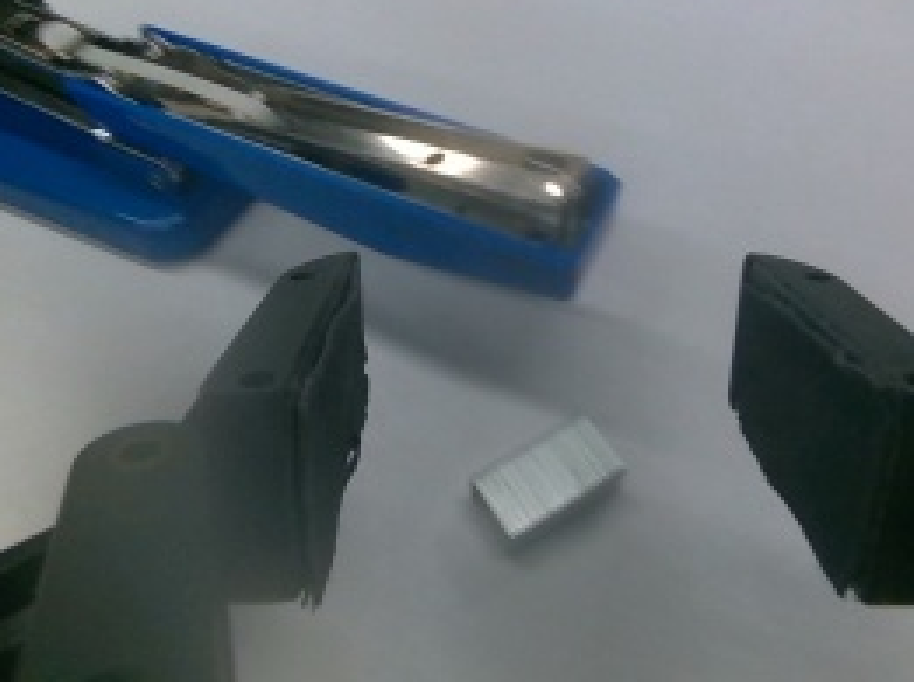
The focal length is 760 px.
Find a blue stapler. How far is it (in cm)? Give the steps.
Position in the image: (124, 134)
Opposite edges: (127, 253), (198, 44)
Size in pixels = sqrt((198 - 127)^2 + (253 - 44)^2) = 221 px
Actual size ≈ 4.8 cm
Depth = focal length * actual size / size in pixels = 760 * 4.8 / 221 = 16.5 cm
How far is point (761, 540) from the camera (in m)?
0.13
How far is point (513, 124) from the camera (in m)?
0.20
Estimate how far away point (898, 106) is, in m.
0.21
